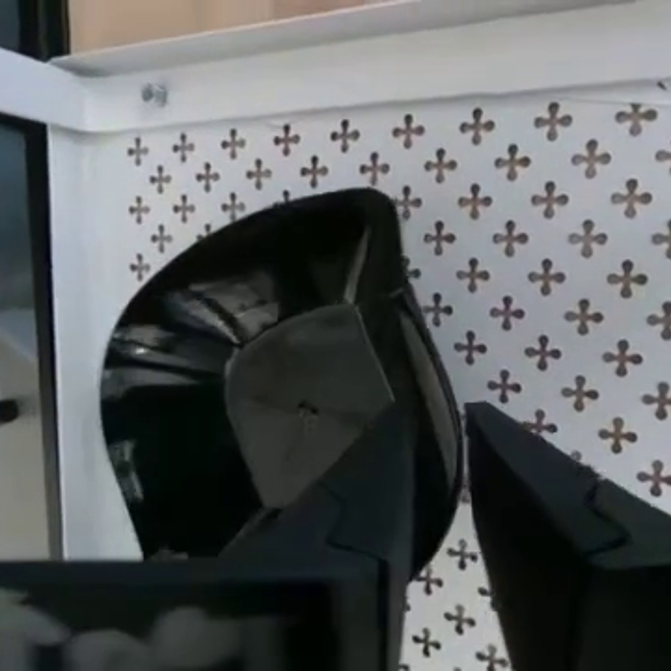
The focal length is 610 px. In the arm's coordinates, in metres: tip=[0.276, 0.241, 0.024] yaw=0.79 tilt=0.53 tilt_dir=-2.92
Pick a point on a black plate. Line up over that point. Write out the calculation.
Black plate: at (248, 373)
Spot straight below the gripper: (499, 405)
Error right in the image ≈ -0.055 m
Error up in the image ≈ 0.006 m
Image right, in the arm's axes = (cos(yaw), sin(yaw)) = (cos(0.79), sin(0.79)) = (0.704, 0.710)
Image up, in the arm's axes = (-sin(yaw), cos(yaw)) = (-0.710, 0.704)
Move = error right · image right + error up · image up = -0.055 · (0.704, 0.710) + 0.006 · (-0.710, 0.704) = (-0.043, -0.035) m
Goal = tip + move = (0.276, 0.241) + (-0.043, -0.035) = (0.233, 0.206) m
Length of the move = √((-0.043)² + (-0.035)²) = 0.055 m
Lined up to begin with (within 0.02 m)? 0.055 ≥ 0.02, so no
